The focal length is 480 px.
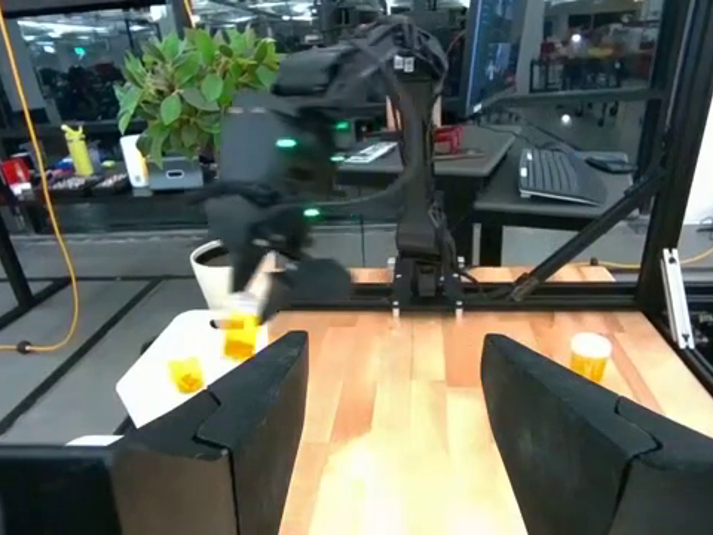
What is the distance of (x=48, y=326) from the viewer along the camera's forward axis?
2.58 metres

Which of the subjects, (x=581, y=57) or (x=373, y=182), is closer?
(x=373, y=182)

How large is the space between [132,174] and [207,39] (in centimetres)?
162.6

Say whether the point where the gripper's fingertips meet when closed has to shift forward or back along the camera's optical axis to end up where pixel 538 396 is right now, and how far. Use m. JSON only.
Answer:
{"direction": "back", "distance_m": 0.032}

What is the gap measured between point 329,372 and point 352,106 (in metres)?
0.39

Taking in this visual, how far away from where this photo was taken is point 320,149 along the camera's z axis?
0.43 m

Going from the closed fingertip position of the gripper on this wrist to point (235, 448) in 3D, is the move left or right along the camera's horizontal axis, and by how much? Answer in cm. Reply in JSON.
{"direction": "left", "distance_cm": 2.5}

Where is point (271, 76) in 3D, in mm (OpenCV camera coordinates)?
(-109, -244, 614)

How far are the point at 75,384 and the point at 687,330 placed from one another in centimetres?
226.5

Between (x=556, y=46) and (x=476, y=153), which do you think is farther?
(x=556, y=46)

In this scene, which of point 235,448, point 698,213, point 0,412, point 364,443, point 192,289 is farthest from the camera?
point 698,213

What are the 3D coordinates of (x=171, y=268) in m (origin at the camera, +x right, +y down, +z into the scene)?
(-1.239, 0.006, 3.213)

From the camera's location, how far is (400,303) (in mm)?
821

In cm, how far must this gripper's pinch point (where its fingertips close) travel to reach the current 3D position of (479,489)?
45.2

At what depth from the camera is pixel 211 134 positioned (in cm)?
59.6

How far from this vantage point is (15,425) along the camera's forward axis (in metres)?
1.87

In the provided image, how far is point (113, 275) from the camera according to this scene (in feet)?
10.39

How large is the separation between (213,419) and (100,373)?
2427mm

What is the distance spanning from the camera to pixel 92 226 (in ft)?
12.26

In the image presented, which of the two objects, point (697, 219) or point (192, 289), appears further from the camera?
point (697, 219)

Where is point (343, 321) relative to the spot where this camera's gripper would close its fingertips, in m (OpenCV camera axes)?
(-0.031, 0.072, 0.707)

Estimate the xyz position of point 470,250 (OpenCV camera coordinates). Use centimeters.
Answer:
(29.2, -4.4, 123.9)

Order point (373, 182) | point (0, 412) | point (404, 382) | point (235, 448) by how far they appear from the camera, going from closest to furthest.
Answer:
point (235, 448) → point (404, 382) → point (373, 182) → point (0, 412)

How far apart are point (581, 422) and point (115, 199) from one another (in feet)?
7.19

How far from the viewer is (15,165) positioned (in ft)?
7.05

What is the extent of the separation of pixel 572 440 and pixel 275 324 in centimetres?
77.3

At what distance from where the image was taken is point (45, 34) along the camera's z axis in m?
3.42
